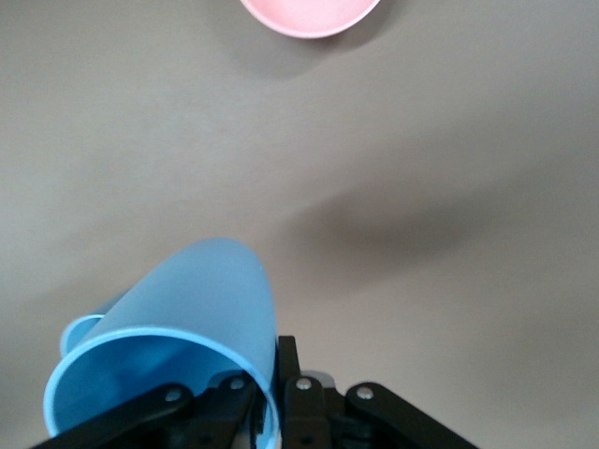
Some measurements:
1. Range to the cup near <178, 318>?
Approx. 4.4 inches.
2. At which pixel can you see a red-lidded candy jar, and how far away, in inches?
No red-lidded candy jar in this image.
